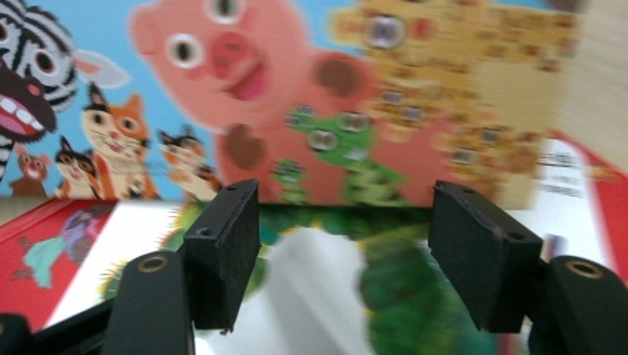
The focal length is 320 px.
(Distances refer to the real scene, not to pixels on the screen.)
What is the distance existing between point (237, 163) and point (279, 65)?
33mm

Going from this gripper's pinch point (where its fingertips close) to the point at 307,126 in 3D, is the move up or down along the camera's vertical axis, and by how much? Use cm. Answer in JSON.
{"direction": "up", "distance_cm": 2.2}

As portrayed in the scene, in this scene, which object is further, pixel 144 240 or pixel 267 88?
pixel 144 240

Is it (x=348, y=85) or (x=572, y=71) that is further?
(x=572, y=71)

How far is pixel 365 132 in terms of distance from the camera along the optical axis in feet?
0.308

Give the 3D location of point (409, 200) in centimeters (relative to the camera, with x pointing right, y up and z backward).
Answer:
(3.3, -0.8, -10.9)

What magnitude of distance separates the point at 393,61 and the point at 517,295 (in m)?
0.063

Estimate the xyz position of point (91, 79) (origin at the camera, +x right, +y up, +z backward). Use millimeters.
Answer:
(-82, 36, -118)

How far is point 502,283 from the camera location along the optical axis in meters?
0.066

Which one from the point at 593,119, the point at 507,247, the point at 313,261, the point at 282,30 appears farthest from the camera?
the point at 593,119

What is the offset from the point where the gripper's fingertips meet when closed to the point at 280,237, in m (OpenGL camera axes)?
(-0.021, -0.015, -0.004)

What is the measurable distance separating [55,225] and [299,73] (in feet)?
0.432

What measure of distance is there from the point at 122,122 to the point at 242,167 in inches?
2.24

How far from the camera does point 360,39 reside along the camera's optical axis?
0.085 metres

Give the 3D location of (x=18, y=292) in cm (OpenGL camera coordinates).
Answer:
(-11.6, -4.5, -12.6)

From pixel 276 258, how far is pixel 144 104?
6.7 centimetres

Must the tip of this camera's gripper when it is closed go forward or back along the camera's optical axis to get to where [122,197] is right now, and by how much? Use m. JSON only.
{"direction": "forward", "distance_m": 0.023}

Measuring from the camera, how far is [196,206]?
0.119 m

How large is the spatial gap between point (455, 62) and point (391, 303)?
7.9 cm

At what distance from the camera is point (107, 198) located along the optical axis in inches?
5.42

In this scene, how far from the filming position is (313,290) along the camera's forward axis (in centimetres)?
10.6

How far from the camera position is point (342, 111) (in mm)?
93

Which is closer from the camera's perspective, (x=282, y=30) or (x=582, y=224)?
(x=282, y=30)

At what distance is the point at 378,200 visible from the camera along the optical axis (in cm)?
11.7

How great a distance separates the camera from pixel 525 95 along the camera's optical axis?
0.100 meters

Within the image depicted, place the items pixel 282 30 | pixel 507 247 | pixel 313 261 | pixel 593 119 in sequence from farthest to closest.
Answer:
pixel 593 119 → pixel 313 261 → pixel 282 30 → pixel 507 247

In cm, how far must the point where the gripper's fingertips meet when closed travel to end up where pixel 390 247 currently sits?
2.6
